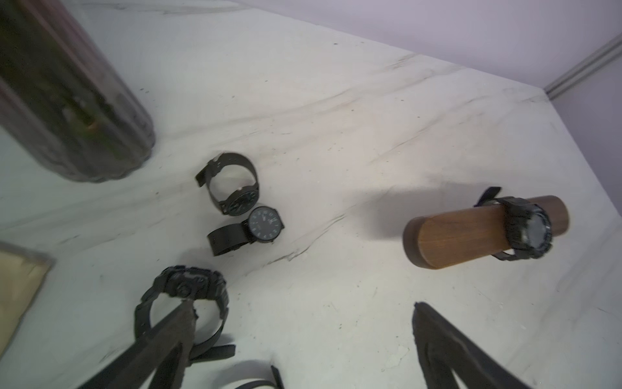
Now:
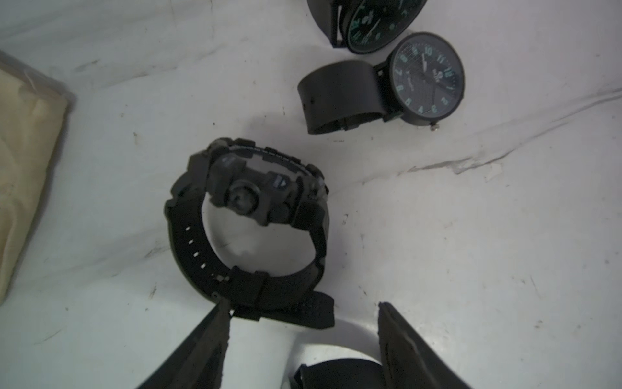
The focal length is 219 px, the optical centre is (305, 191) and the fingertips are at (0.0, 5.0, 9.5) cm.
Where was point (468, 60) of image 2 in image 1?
[284, 211]
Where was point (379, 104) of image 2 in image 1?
[245, 238]
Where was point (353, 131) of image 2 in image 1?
[238, 250]
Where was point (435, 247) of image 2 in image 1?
[286, 300]
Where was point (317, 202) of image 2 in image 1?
[218, 286]
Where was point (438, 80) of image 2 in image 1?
[271, 223]
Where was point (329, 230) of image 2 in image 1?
[230, 305]
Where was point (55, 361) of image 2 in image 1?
out of view
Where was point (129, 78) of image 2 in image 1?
[101, 242]
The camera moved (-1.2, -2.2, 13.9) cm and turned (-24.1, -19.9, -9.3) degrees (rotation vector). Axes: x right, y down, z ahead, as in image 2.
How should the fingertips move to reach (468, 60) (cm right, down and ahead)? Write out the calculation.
Match in image 1: (284, 211)
Lens distortion: small
Without the rotation = (284, 211) rotated by (24.1, 19.9, 9.3) degrees = (368, 117)
Disparity in x = 368 - 468 = -100 px
Pixels from centre = 368 - 305 = 63 px
Depth = (focal length * move right - pixels from centre * move ahead) / disparity = (219 * (-1.2) - 63 * 13.9) / (-100) = (-262.8 - 875.7) / (-100) = -1138.5 / (-100) = 11.4 cm
Right of the camera ≈ 8.5 cm
Down from the camera ≈ -6.4 cm
From the fingertips = (right, down, depth) - fingertips = (8.5, -6.4, 11.4) - (0.0, 5.0, 9.5) = (8.5, -11.4, 1.9) cm
If I closed now, would that point be between the fingertips? no
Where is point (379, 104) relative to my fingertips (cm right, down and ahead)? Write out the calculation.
Match in image 1: (245, 238)
Lens distortion: small
Without the rotation = (245, 238) rotated by (24.1, 19.9, 9.3) degrees = (324, 140)
Disparity in x = 324 - 379 = -55 px
Pixels from centre = 324 - 305 = 19 px
Depth = (focal length * move right - pixels from centre * move ahead) / disparity = (219 * (-1.2) - 19 * 13.9) / (-55) = (-262.8 - 264.1) / (-55) = -526.9 / (-55) = 9.6 cm
Right of the camera ≈ 3.2 cm
Down from the camera ≈ -3.6 cm
From the fingertips = (right, down, depth) - fingertips = (3.2, -3.6, 9.6) - (0.0, 5.0, 9.5) = (3.2, -8.6, 0.1) cm
If I closed now, would that point be between the fingertips? no
